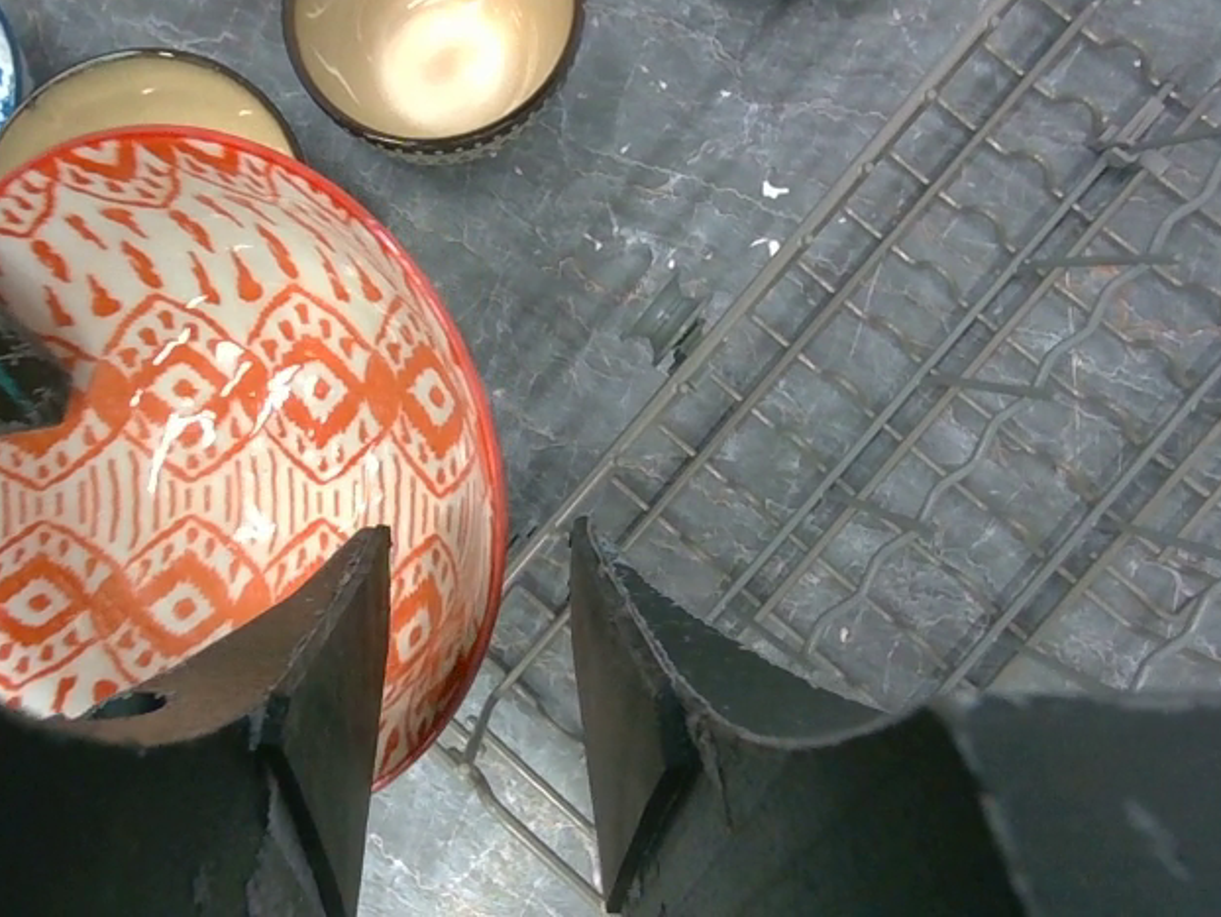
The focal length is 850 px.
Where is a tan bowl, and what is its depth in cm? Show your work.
Pixel: (130, 87)
Endpoints: (7, 126), (266, 97)
Apparent size = sqrt((266 - 7)^2 + (126 - 97)^2) = 261 px
Physical size: about 10.0 cm
Distance = focal length * physical size / apparent size = 850 * 10.0 / 261 = 32.6 cm
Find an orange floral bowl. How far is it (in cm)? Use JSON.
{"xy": [275, 427], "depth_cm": 17.9}
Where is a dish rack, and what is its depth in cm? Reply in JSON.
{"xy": [958, 474], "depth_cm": 33.4}
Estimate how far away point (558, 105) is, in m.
0.363
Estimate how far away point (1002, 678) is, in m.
0.328
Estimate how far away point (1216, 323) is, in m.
0.332
